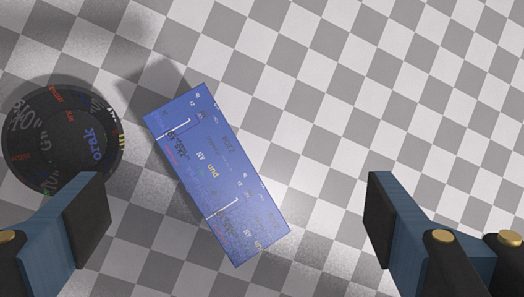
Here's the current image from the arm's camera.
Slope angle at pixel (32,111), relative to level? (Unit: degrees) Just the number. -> 63
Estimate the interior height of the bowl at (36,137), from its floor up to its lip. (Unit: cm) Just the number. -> 3.2
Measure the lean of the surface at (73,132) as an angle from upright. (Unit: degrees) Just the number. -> 90
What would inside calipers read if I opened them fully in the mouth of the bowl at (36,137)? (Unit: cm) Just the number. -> 9.2
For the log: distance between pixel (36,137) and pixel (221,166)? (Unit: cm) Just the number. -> 18.8
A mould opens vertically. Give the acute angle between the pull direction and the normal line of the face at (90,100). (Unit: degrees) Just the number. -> 65
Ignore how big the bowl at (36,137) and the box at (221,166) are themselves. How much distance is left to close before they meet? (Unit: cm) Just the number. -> 2.2
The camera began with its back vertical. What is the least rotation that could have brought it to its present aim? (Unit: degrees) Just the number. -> 77
